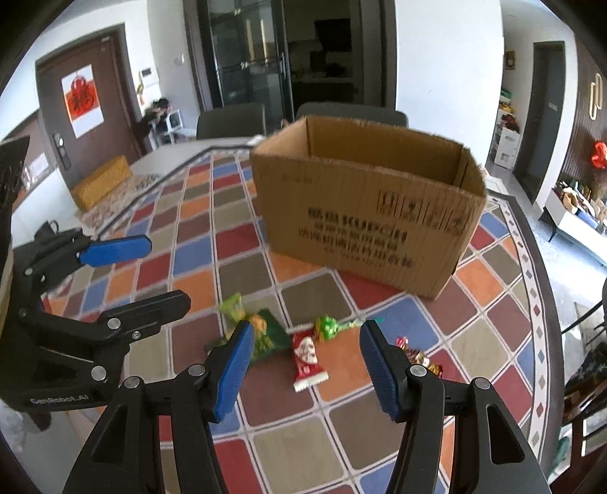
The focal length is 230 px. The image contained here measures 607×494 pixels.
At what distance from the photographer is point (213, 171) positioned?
556mm

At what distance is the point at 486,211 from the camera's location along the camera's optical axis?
1.223ft

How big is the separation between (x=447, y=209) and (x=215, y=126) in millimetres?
1026

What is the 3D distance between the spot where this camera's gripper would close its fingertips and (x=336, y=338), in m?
0.12

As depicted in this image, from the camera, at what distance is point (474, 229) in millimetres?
164

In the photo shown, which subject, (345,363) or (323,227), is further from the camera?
(323,227)

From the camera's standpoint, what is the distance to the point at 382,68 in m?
0.94

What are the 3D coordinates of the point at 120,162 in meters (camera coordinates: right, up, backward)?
(-0.722, 0.386, -0.628)

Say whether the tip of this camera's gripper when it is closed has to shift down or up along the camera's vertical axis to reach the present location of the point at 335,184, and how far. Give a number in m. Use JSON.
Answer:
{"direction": "up", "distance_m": 0.105}

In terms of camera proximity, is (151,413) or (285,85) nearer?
(151,413)

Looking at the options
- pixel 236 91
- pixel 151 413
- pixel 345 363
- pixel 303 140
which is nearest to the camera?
pixel 151 413

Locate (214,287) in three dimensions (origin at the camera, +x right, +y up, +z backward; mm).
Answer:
(-123, -34, -293)

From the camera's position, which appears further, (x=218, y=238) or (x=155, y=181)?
(x=155, y=181)

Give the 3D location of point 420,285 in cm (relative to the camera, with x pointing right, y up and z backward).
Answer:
(12.8, -2.6, -24.3)

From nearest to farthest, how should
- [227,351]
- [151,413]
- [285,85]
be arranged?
[151,413] < [227,351] < [285,85]

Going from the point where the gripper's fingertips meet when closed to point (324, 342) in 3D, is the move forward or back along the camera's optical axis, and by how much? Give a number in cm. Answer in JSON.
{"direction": "forward", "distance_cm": 10.4}

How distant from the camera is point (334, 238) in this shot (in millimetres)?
252

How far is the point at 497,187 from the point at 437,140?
40.0 centimetres

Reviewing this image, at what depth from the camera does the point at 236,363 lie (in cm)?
8.7

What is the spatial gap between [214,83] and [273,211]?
195.4 cm

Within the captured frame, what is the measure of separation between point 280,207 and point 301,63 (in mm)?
3738

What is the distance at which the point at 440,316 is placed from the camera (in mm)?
238

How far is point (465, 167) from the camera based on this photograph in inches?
8.57

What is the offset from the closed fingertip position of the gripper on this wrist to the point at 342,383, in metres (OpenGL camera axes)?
(0.033, -0.080, -0.073)

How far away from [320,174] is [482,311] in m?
0.26

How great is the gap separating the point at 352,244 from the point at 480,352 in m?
0.20

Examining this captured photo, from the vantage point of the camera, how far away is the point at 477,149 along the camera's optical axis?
97.5cm
